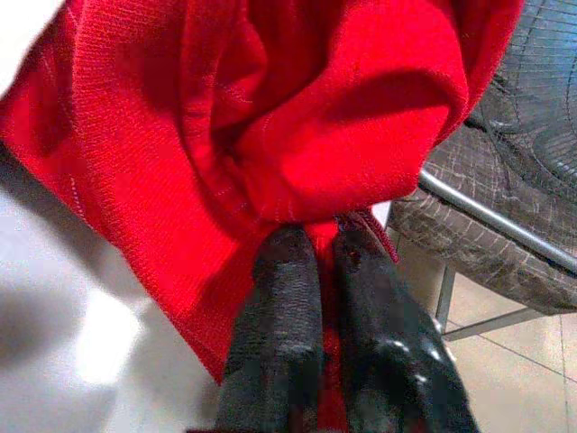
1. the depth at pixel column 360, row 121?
8 cm.
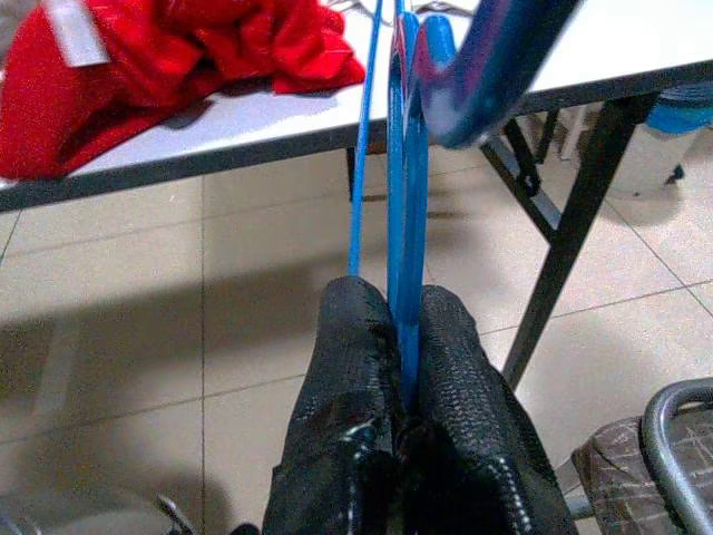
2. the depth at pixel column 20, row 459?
87 cm.
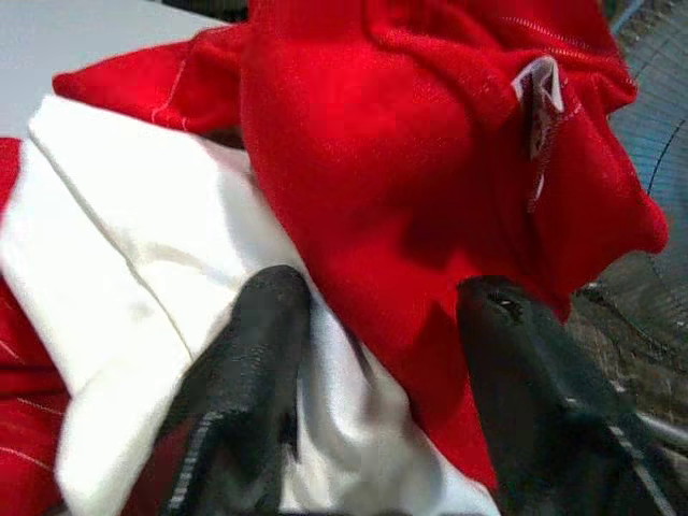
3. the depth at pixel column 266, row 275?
10 cm.
